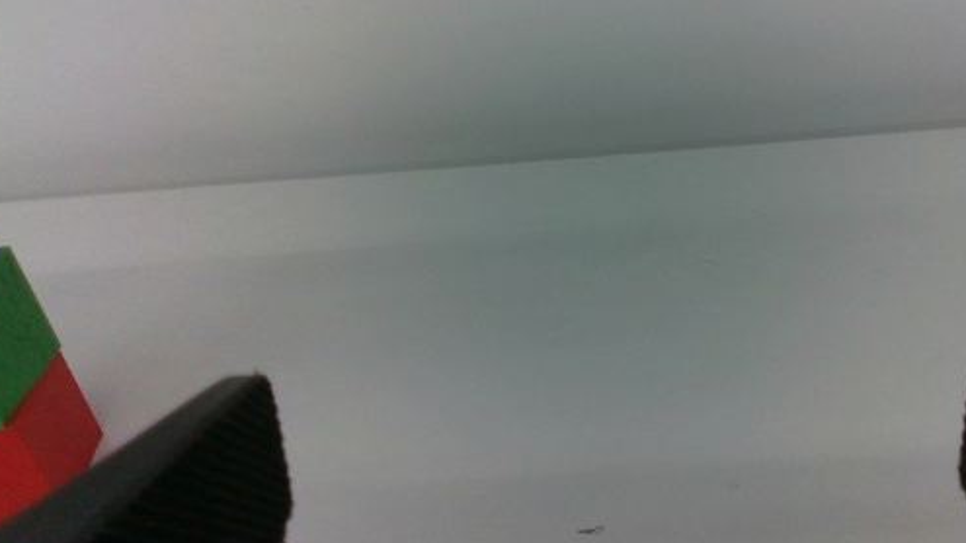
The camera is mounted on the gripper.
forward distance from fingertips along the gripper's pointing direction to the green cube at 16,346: 20.5 centimeters
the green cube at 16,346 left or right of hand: left
